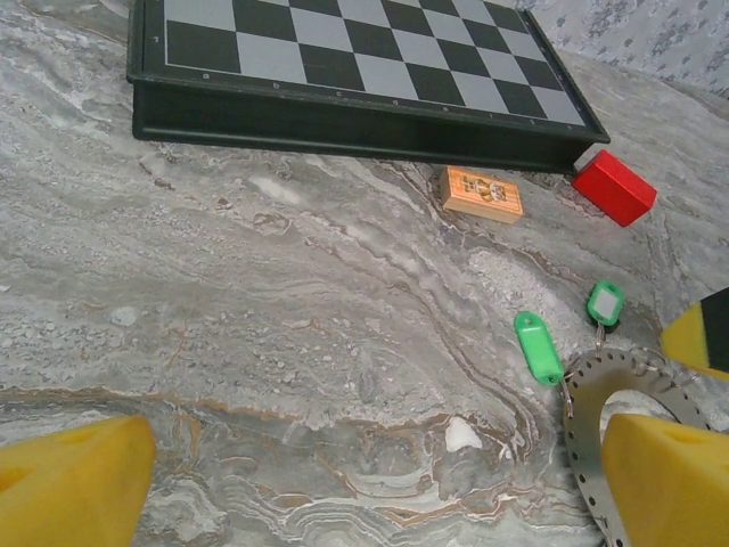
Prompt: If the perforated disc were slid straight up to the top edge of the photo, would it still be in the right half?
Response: Yes

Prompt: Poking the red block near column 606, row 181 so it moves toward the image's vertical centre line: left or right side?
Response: Right

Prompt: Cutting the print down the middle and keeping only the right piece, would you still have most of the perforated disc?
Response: Yes

